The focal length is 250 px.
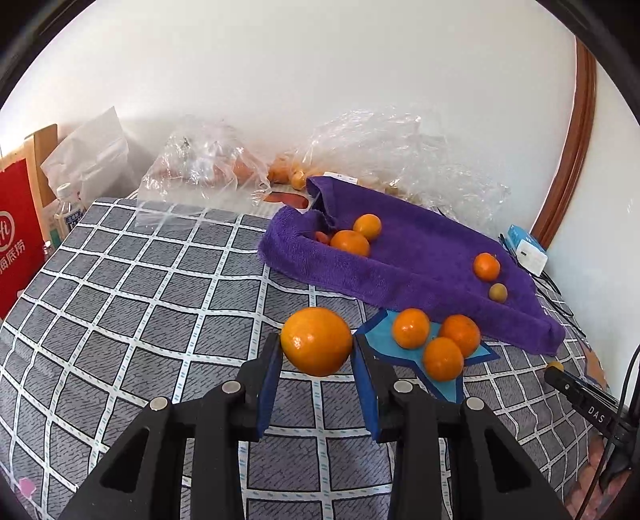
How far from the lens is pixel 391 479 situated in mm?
96

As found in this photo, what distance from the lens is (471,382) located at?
0.166m

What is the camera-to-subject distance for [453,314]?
0.204 m

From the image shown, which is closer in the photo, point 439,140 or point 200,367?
point 200,367

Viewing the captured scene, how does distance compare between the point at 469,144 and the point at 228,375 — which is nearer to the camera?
the point at 228,375

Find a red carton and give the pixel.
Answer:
(18, 236)

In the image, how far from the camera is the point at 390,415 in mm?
67

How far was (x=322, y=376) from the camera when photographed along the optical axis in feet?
0.356

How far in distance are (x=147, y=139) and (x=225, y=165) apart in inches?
12.64

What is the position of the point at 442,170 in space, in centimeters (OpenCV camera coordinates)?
(24.5, -20.8, 40.0)

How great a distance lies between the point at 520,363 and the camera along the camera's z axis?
0.190m

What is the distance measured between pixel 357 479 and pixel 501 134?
665 mm

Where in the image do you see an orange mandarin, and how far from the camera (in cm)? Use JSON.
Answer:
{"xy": [316, 340], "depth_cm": 10.3}

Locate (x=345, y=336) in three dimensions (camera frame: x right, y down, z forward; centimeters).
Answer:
(1.3, 2.7, 10.9)

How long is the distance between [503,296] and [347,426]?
0.845ft

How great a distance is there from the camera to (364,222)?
0.275 m

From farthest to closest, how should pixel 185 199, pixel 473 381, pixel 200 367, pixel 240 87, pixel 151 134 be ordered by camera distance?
pixel 151 134, pixel 240 87, pixel 185 199, pixel 473 381, pixel 200 367

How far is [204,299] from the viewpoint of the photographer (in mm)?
175

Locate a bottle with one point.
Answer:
(68, 208)

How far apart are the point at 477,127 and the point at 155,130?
70.7cm
